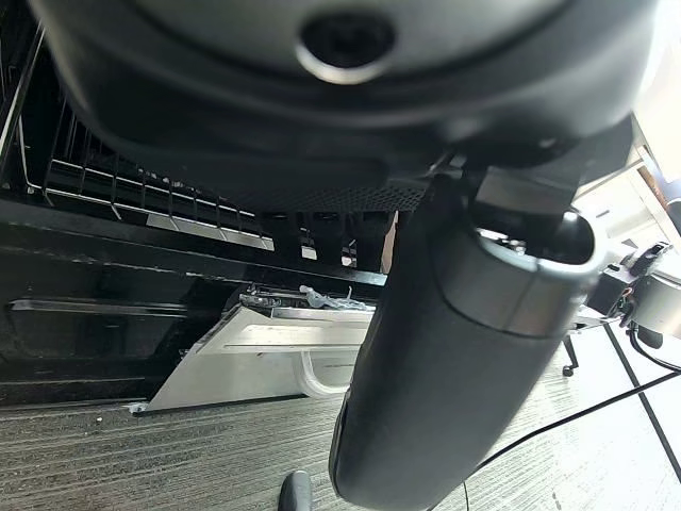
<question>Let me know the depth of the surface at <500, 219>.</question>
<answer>6.1 cm</answer>
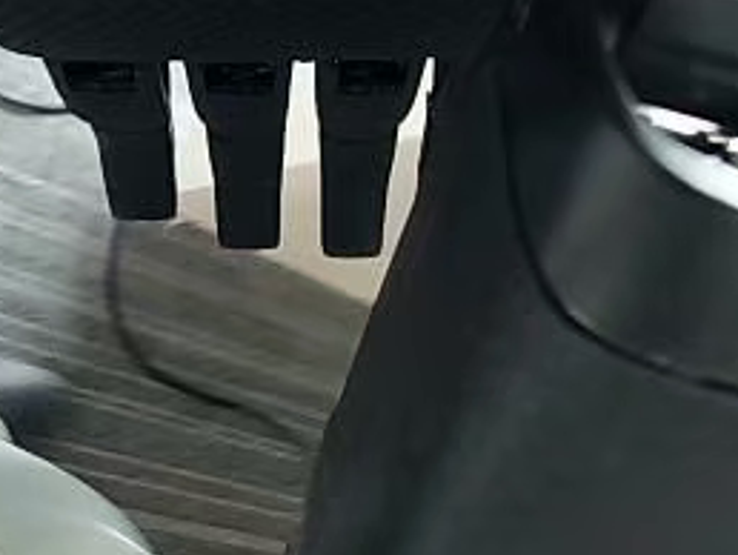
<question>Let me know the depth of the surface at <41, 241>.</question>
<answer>66.6 cm</answer>
